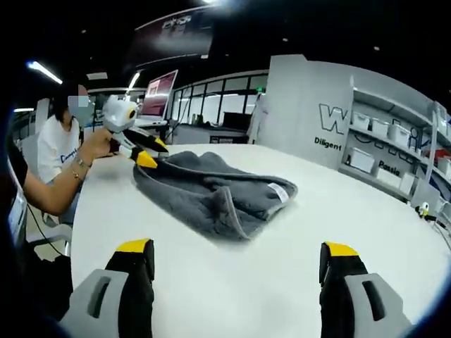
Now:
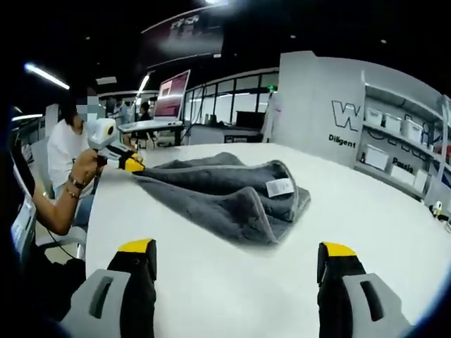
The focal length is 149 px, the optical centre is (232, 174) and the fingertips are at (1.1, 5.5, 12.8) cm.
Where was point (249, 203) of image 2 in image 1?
[221, 200]
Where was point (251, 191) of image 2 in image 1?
[225, 190]
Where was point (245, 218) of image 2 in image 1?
[217, 214]
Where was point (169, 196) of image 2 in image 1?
[154, 191]
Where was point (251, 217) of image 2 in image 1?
[222, 213]
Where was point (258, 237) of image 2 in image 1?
[229, 232]
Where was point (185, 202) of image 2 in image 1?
[168, 198]
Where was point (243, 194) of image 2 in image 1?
[218, 192]
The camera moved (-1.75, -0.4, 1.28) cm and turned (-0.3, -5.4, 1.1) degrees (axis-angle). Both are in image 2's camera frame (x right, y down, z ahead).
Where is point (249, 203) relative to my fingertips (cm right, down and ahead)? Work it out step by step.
In image 1: (221, 200)
Lens distortion: small
Corrected for the turn = (221, 200) rotated by (0.3, 5.4, -1.1) degrees = (236, 199)
Shift in x = 236 - 249 = -13 px
Pixels from centre = 236 - 232 = 4 px
Depth = (focal length × move right - pixels from centre × move ahead) / shift = (149 × (-1.75) - 4 × 1.28) / (-13) = (-260.75 - 5.12) / (-13) = -265.87 / (-13) = 20.5 cm
Right of the camera = (x - centre x) × depth / focal length = (249 - 232) × 20.5 / 149 = 2.3 cm
Down from the camera = (y - centre y) × depth / focal length = (203 - 174) × 20.5 / 149 = 4.0 cm
From the fingertips = (right, down, depth) - fingertips = (2.3, 4.0, 20.5) - (1.1, 5.5, 12.8) = (1.2, -1.5, 7.7) cm
Would the fingertips close on that exact spot? no
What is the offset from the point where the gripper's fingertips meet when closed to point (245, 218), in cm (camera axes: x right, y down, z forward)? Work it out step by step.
In image 1: (217, 214)
Lens distortion: small
Corrected for the turn = (217, 214) rotated by (0.3, 5.4, -1.1) degrees = (232, 213)
Shift in x = 232 - 245 = -13 px
Pixels from centre = 232 - 232 = 0 px
Depth = (focal length × move right - pixels from centre × move ahead) / shift = (149 × (-1.75) - 0 × 1.28) / (-13) = (-260.75 - 0) / (-13) = -260.75 / (-13) = 20.1 cm
Right of the camera ≈ 1.8 cm
Down from the camera ≈ 6.1 cm
From the fingertips = (right, down, depth) - fingertips = (1.8, 6.1, 20.1) - (1.1, 5.5, 12.8) = (0.7, 0.6, 7.3) cm
Would the fingertips close on that exact spot? no
